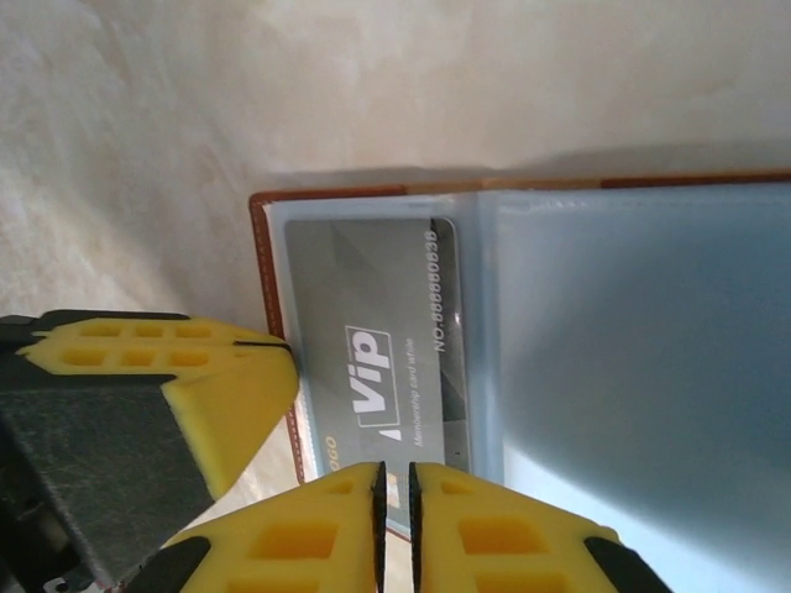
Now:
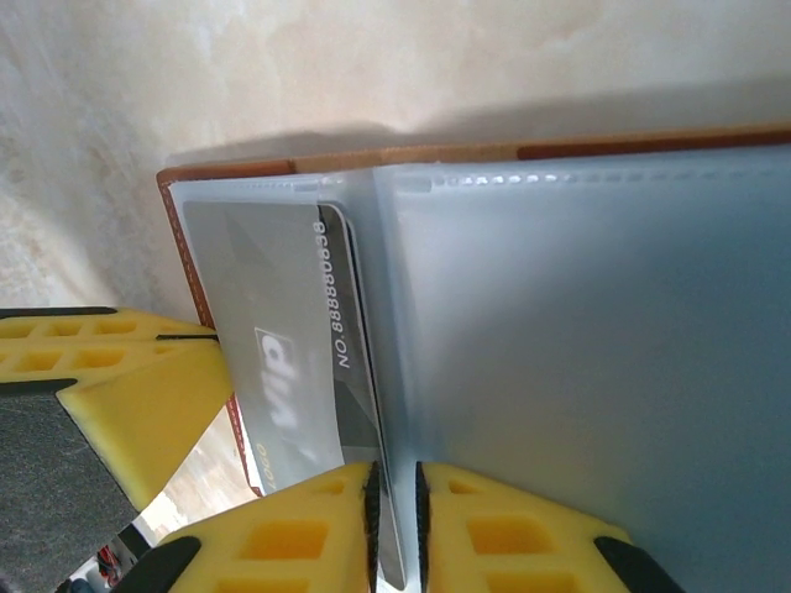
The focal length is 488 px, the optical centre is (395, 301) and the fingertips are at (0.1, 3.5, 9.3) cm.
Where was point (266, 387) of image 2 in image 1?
[352, 378]
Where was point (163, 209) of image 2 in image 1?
[250, 225]
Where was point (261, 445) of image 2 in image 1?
[331, 438]
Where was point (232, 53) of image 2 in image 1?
[378, 87]
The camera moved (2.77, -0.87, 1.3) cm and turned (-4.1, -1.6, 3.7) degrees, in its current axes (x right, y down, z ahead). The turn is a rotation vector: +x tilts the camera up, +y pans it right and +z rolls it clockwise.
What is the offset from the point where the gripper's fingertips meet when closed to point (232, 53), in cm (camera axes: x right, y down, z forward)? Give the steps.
In image 1: (378, 87)
Lens distortion: small
Without the rotation = (378, 87) rotated by (4.1, 1.6, -3.7) degrees = (376, 45)
Shift in x = 376 - 232 = 144 px
Pixels from centre = 376 - 395 = -19 px
Depth = (focal length × move right - pixels from centre × move ahead) / shift = (488 × 2.77 - (-19) × 1.3) / 144 = (1351.76 - (-24.7)) / 144 = 1376.46 / 144 = 9.6 cm
Right of the camera = (x - centre x) × depth / focal length = (232 - 395) × 9.6 / 488 = -3.2 cm
Down from the camera = (y - centre y) × depth / focal length = (53 - 301) × 9.6 / 488 = -4.9 cm
Offset = (right, down, depth) - fingertips = (-3.2, -4.9, 9.6) - (0.1, 3.5, 9.3) = (-3.3, -8.4, 0.3) cm
If I closed now, would that point be between the fingertips? no
